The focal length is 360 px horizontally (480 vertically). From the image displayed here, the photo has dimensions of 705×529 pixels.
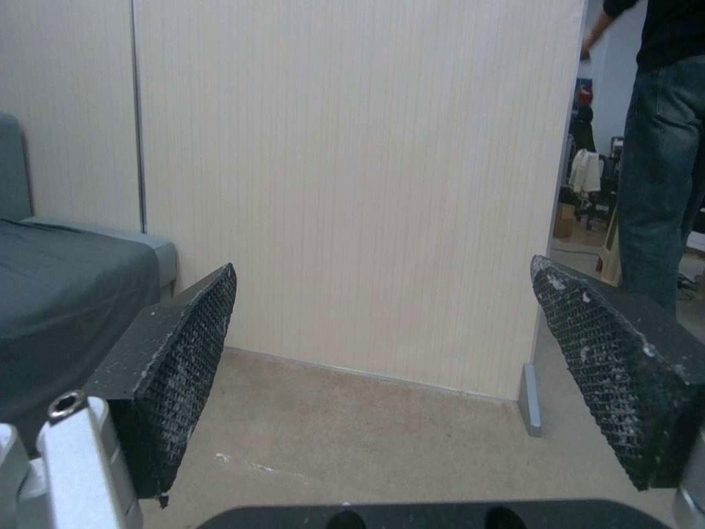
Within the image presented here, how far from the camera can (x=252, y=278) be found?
45.60 inches

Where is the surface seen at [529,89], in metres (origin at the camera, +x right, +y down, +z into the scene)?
(0.465, -0.351, 0.931)

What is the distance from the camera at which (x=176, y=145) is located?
3.654ft

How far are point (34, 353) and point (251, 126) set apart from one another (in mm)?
660

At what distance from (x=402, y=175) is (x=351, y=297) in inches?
12.58

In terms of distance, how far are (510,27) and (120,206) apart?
1244 millimetres

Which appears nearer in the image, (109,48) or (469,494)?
(469,494)

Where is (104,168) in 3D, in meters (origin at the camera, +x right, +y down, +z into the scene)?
(-0.812, -0.242, 1.159)

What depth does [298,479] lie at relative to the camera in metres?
0.788

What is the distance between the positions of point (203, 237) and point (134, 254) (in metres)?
0.210

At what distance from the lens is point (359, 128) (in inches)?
40.04

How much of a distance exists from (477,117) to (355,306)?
539 millimetres

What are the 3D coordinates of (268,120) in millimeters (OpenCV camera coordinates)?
(-250, -326, 1054)

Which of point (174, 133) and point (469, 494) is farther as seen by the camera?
point (174, 133)

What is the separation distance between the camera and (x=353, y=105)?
3.306 feet

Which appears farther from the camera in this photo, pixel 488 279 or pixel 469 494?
pixel 488 279

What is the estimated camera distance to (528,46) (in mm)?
910

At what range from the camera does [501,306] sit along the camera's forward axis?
3.430 ft

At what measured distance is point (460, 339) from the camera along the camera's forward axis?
42.68 inches

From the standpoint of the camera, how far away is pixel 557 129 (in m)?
0.940

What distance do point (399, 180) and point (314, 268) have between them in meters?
0.331
